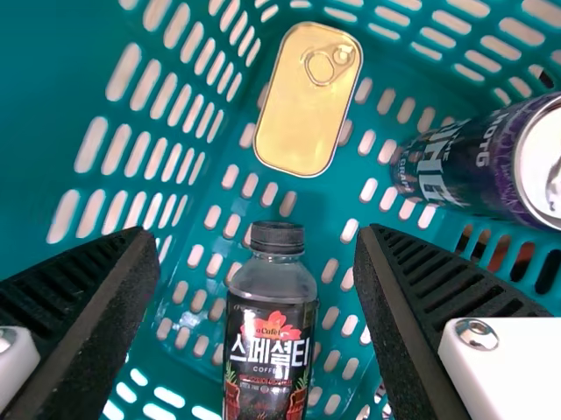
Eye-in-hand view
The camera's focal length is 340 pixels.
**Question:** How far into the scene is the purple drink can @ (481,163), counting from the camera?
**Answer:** 147 millimeters

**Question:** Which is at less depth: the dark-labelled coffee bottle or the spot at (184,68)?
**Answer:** the spot at (184,68)

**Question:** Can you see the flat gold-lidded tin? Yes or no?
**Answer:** yes

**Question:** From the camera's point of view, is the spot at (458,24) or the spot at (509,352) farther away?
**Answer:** the spot at (458,24)

